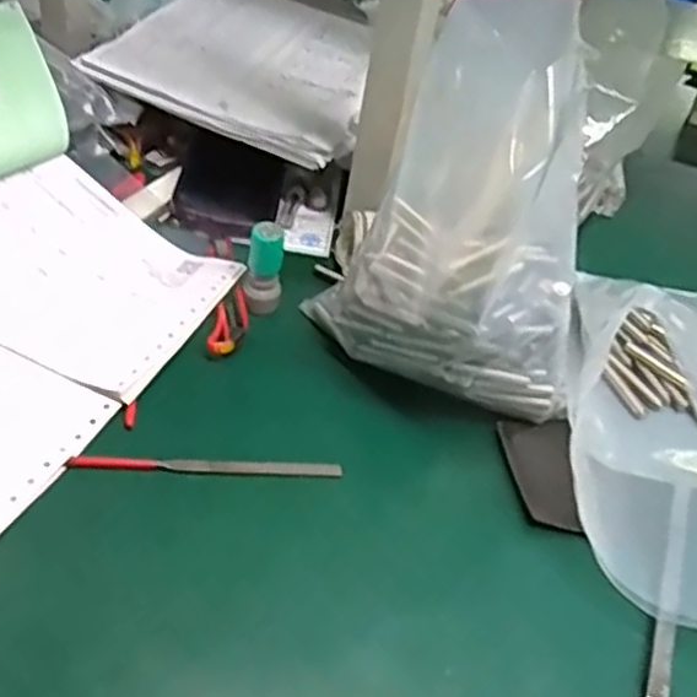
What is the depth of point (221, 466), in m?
0.419
